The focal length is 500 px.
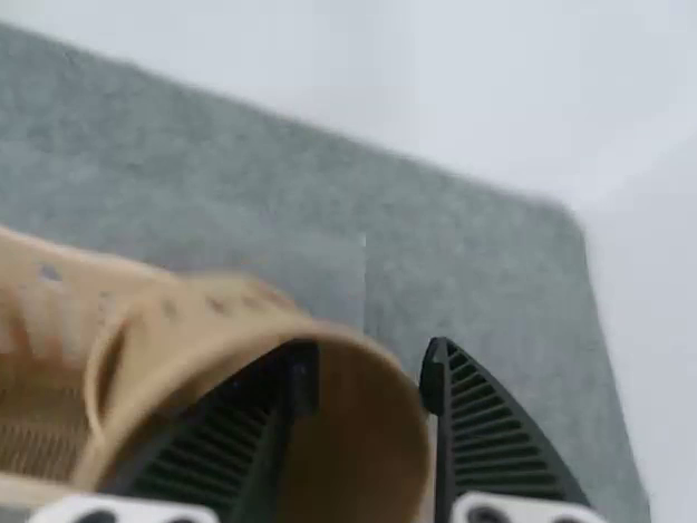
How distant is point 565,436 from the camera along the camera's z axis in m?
0.422

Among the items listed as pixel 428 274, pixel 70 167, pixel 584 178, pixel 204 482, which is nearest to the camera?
pixel 204 482

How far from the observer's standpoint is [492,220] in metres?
0.501

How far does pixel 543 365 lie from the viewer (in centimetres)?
44.5

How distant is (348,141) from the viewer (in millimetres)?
469

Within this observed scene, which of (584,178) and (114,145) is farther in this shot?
(584,178)

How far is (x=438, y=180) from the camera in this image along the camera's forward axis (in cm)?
49.4

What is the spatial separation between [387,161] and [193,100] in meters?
0.178

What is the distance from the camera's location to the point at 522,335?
1.479 feet

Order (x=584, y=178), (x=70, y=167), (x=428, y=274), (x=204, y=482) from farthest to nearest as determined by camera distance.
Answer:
1. (x=584, y=178)
2. (x=428, y=274)
3. (x=70, y=167)
4. (x=204, y=482)

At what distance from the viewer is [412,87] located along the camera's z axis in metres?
0.446

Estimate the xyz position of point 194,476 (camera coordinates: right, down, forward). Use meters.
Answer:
(-0.025, 0.035, 0.083)

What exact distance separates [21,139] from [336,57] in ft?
0.780

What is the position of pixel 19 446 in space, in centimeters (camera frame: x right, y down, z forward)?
(-17.8, 10.0, 27.5)

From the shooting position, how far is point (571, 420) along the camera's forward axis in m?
0.430

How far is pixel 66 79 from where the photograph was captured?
14.75 inches

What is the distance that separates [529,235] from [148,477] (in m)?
0.488

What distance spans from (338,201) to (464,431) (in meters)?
0.347

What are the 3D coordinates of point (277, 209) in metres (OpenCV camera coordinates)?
(-0.057, -0.042, 0.403)

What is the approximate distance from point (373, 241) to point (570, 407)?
0.740 ft

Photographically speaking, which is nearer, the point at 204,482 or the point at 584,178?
the point at 204,482

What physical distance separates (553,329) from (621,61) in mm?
243

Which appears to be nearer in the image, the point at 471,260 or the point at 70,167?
the point at 70,167
